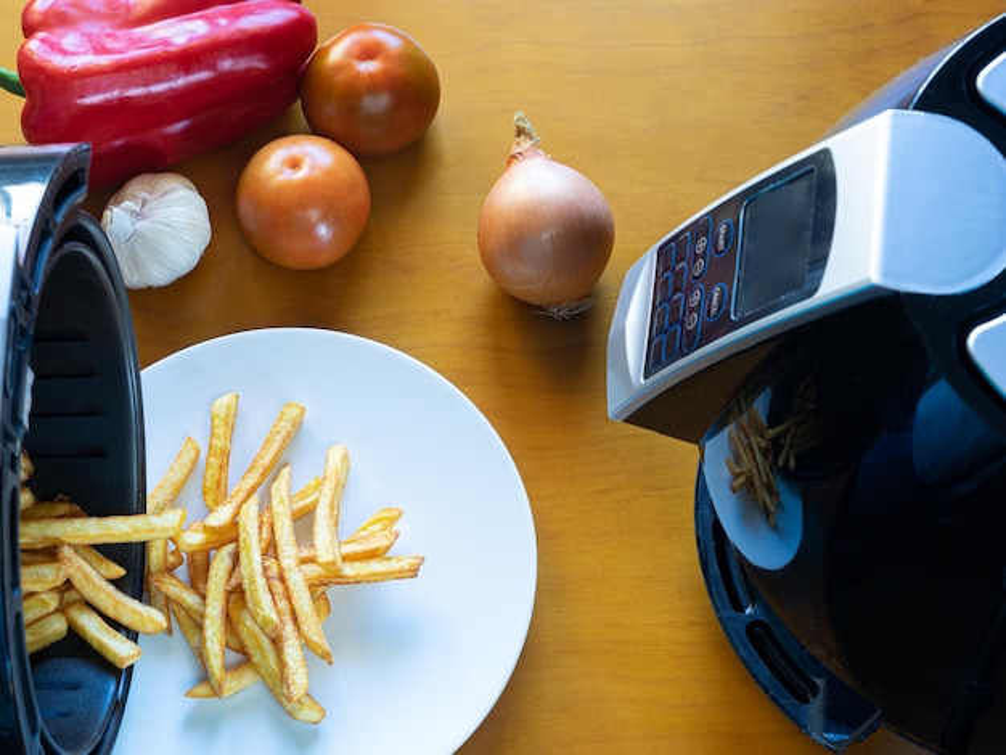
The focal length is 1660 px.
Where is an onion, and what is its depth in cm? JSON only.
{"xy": [545, 230], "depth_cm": 81.4}
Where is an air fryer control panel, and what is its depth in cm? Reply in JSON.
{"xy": [741, 261], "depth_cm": 63.6}
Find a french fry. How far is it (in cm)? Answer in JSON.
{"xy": [294, 567], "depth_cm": 75.4}
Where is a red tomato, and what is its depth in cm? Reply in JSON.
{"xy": [370, 90], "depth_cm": 86.1}
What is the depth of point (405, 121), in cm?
87.4
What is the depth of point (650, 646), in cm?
80.2
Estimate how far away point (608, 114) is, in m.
0.90
